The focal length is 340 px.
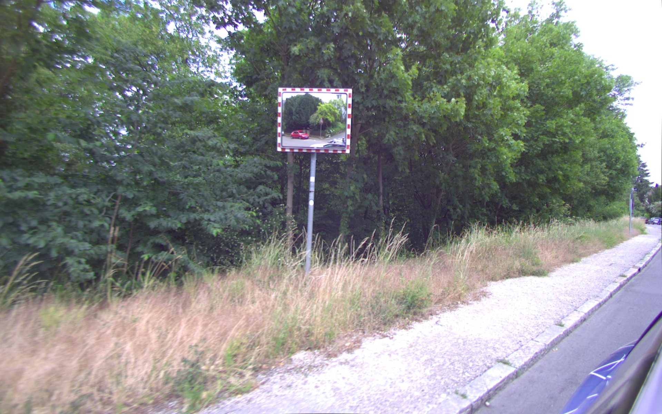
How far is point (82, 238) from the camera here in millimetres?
4888

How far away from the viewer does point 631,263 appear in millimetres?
9116

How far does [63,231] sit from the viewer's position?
15.0 ft

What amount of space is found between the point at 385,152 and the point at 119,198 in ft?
20.8

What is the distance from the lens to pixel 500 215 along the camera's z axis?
51.2 feet

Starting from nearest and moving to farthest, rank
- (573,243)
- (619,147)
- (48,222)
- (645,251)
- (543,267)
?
1. (48,222)
2. (543,267)
3. (573,243)
4. (645,251)
5. (619,147)

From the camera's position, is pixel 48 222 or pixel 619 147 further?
pixel 619 147

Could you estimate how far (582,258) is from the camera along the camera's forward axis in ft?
31.9

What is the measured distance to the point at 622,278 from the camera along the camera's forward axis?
7075 mm

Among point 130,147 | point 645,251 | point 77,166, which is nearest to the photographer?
point 130,147

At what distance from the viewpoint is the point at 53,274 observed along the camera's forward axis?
556 centimetres

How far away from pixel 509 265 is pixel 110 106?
341 inches

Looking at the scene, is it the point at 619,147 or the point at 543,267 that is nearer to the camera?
the point at 543,267

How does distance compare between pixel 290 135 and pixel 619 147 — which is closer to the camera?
pixel 290 135

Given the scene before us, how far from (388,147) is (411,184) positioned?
7027 mm

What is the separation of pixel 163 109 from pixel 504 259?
282 inches

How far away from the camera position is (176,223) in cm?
545

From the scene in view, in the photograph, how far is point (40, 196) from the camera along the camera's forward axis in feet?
13.9

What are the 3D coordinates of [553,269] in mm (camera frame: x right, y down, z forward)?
(5053, 1418, 7621)

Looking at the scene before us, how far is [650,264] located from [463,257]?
6259 mm

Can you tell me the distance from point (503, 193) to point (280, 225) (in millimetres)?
11039

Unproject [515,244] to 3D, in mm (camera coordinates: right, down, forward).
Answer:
(4947, 1045, 8960)

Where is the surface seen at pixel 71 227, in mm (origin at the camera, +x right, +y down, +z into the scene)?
(-3750, 345, 5038)
